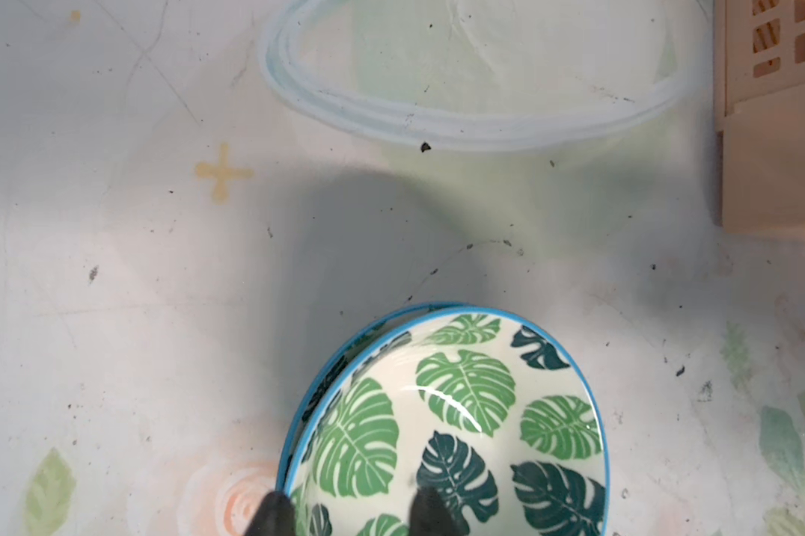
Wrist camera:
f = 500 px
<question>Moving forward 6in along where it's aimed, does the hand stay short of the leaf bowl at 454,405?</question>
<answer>No</answer>
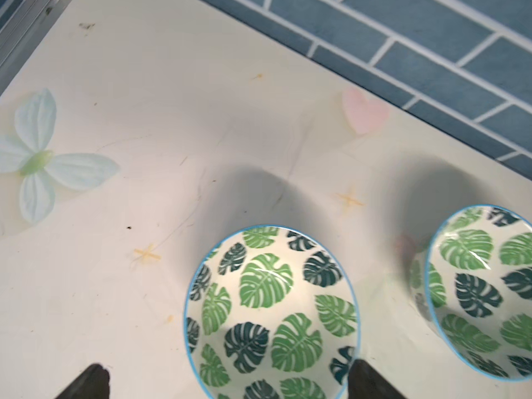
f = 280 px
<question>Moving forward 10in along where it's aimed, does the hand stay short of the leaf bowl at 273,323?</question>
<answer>No</answer>
